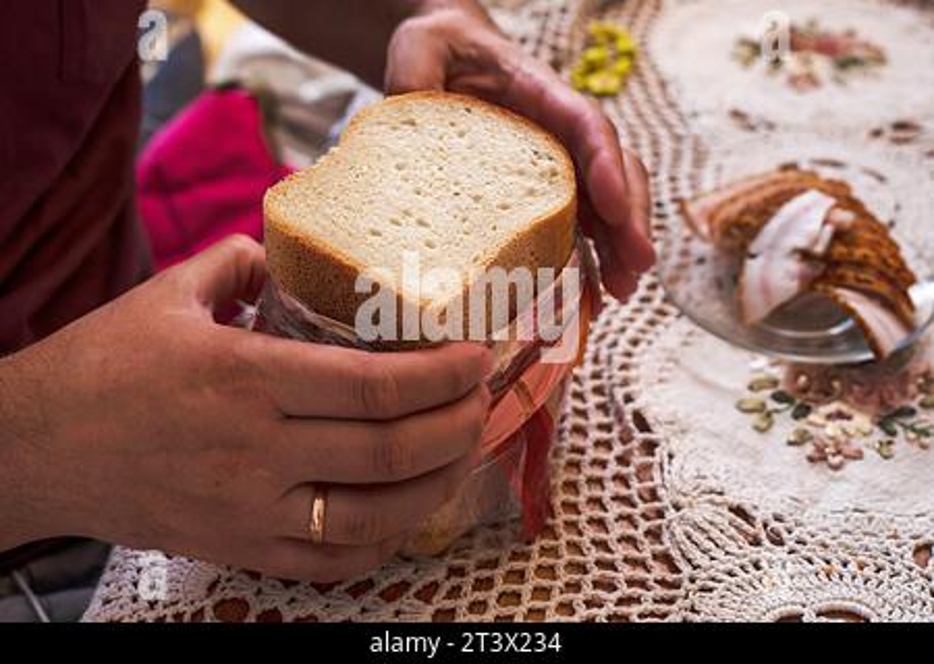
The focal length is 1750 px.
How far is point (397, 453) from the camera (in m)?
0.593
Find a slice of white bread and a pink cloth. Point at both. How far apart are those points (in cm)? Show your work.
Slice of white bread: at (422, 204), depth: about 64.9 cm
Pink cloth: at (206, 177), depth: about 92.8 cm
Difference across the image: about 12.6 cm
Depth difference = 92.8 - 64.9 = 27.9 cm
Total distance = sqrt(difference across the image^2 + depth difference^2) = sqrt(12.6^2 + 27.9^2) = 30.6 cm
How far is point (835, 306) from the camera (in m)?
0.738
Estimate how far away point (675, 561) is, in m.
0.659
